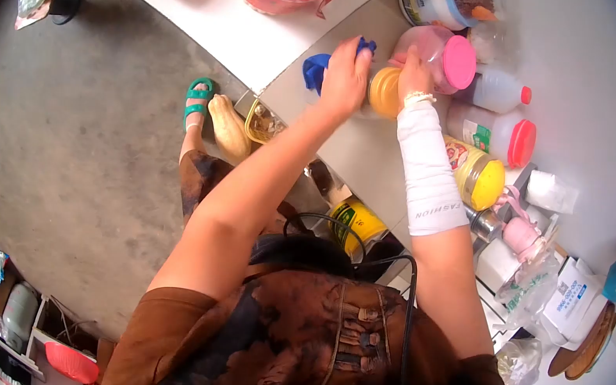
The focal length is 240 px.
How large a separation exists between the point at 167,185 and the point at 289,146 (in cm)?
100.0

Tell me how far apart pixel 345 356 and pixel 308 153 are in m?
0.25

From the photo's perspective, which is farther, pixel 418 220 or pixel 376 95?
pixel 376 95

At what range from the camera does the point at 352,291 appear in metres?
0.25

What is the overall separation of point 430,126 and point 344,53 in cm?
17.4

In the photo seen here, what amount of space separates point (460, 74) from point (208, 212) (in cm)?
52.4

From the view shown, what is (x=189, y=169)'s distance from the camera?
65.3cm

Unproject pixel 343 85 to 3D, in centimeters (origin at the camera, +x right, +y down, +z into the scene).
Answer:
(5.2, -15.6, 32.3)

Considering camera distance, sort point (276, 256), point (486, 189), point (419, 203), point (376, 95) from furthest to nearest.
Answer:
point (486, 189) > point (276, 256) > point (376, 95) > point (419, 203)

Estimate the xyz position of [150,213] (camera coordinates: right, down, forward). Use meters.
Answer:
(-0.822, 0.109, 1.055)

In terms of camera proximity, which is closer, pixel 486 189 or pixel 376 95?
pixel 376 95

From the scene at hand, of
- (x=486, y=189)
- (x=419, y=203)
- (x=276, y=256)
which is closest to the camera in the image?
(x=419, y=203)

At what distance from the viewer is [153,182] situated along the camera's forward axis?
1016 mm

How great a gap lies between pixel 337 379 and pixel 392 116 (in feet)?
1.16

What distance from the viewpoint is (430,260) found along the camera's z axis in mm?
279

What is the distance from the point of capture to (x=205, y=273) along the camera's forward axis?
0.668 ft

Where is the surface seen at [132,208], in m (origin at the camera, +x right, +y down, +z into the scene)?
(-0.931, 0.082, 1.027)

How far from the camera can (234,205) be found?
26.4cm

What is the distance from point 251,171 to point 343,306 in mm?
186

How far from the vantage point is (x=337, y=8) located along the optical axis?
0.39 metres

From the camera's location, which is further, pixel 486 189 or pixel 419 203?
pixel 486 189

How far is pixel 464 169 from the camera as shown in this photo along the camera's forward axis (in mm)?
523

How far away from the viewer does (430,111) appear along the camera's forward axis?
291mm
